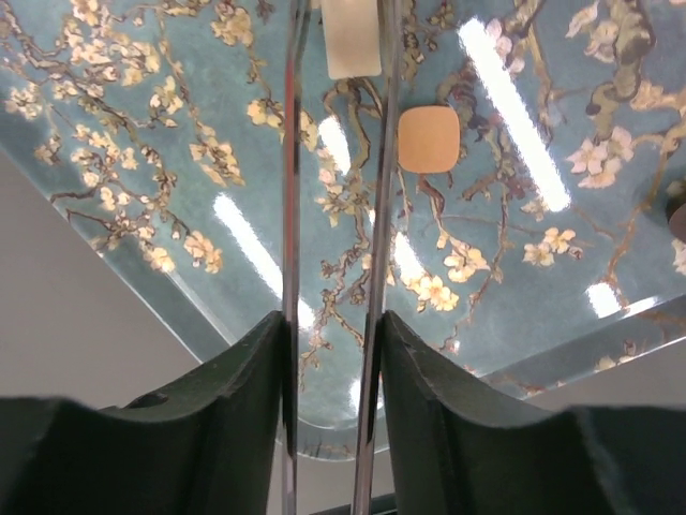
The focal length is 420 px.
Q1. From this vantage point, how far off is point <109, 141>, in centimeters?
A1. 21.3 cm or so.

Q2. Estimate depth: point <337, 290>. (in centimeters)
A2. Its depth is about 22.8 cm.

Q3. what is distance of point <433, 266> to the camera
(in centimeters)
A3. Approximately 21.3 cm.

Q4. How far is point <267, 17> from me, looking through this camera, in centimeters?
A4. Around 17.6 cm.

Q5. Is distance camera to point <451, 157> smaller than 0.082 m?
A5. no

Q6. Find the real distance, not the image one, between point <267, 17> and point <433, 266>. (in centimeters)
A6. Best guess: 13.6 cm.

